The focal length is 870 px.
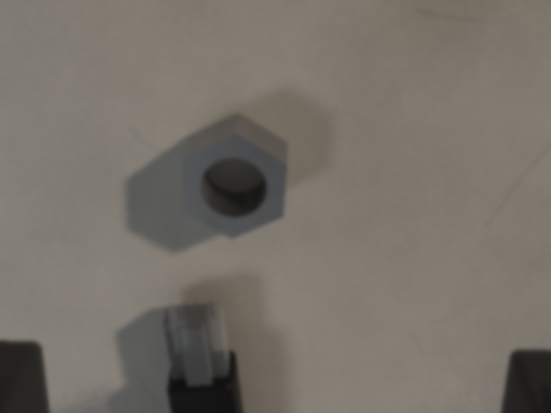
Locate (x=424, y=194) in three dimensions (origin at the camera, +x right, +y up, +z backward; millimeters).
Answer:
(30, 2, -173)

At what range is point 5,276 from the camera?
18.3cm

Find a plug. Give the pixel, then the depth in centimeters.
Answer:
[206, 408], 18.3 centimeters

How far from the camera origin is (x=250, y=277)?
182mm

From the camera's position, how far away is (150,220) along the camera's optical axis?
17.6 centimetres

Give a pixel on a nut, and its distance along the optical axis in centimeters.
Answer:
[227, 203], 16.8 centimeters

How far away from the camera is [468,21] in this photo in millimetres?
155

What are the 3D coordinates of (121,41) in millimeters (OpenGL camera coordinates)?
(-28, 30, -158)

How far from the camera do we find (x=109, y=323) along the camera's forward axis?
0.618ft

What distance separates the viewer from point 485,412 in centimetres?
20.0

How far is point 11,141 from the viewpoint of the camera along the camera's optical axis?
0.550 ft

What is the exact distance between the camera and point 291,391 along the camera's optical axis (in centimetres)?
19.7
